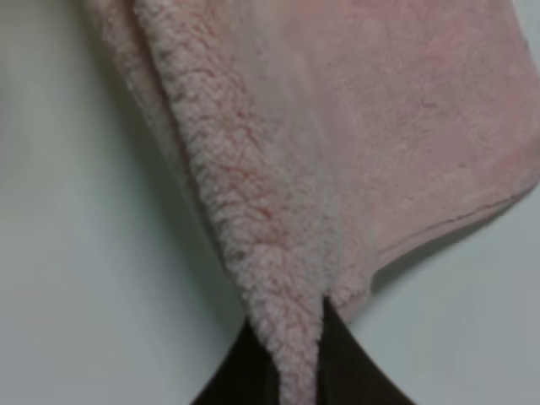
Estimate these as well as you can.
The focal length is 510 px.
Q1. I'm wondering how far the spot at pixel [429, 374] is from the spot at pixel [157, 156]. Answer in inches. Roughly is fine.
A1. roughly 7 in

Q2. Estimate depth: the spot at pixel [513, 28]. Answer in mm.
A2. The depth is 307 mm.

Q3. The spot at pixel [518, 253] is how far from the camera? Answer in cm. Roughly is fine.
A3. Close to 29 cm.

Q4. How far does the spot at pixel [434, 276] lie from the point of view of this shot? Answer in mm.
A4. Around 283 mm.

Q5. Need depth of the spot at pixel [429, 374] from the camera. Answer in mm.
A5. Its depth is about 283 mm.

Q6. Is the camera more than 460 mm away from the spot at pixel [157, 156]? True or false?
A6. false

